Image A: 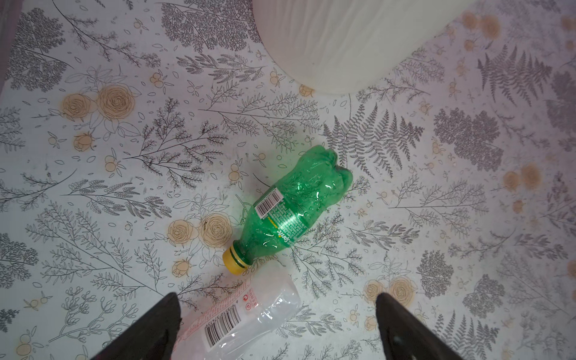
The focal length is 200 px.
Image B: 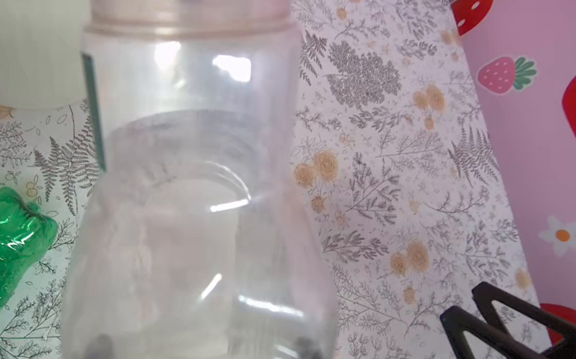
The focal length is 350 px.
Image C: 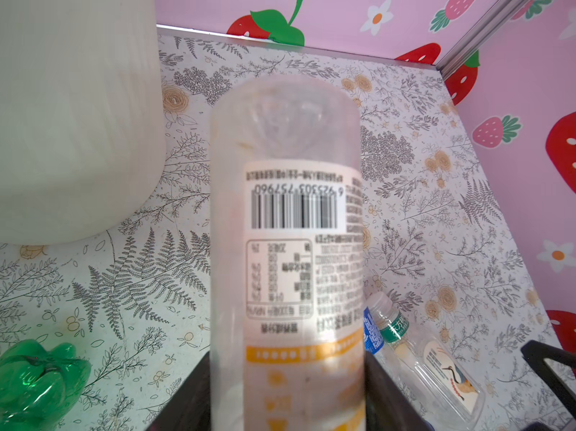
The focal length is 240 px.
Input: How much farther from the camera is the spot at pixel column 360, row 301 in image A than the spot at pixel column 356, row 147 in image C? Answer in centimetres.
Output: 18.5 centimeters
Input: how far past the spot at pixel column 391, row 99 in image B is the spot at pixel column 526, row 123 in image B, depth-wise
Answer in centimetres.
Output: about 13.6 centimeters
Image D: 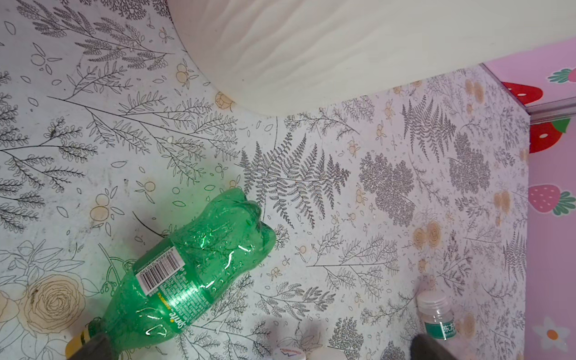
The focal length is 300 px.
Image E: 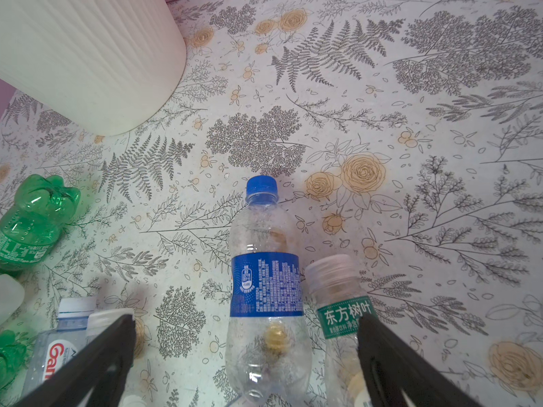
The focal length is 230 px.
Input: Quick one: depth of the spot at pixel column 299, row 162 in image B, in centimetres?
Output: about 47.6 centimeters
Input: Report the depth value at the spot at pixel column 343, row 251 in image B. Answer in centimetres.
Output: about 48.5 centimeters
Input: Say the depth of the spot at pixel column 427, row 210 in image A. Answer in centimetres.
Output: about 29.4 centimeters
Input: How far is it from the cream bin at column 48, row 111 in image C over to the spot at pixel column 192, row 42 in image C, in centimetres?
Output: about 33.5 centimeters
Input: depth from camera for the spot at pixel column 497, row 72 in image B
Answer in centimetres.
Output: about 77.6 centimeters
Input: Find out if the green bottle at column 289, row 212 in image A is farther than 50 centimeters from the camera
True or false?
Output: false
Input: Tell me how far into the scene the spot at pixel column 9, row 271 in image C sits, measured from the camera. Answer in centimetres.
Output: about 23.1 centimeters
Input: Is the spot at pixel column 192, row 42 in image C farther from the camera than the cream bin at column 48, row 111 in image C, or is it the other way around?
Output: the spot at pixel column 192, row 42 in image C
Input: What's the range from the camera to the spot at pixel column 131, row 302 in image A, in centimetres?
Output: about 22.7 centimeters
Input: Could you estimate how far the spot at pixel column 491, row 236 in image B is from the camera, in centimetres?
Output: about 66.1 centimeters
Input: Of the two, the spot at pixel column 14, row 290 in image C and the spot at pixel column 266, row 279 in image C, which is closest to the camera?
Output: the spot at pixel column 266, row 279 in image C
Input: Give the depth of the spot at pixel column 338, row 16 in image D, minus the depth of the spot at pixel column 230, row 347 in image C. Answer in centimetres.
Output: 9.1 centimeters
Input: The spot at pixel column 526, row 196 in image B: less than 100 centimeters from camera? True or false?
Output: true
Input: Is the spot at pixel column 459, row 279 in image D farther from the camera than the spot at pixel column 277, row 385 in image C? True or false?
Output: true
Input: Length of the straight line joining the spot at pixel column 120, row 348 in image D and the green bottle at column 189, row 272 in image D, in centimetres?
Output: about 7.1 centimeters
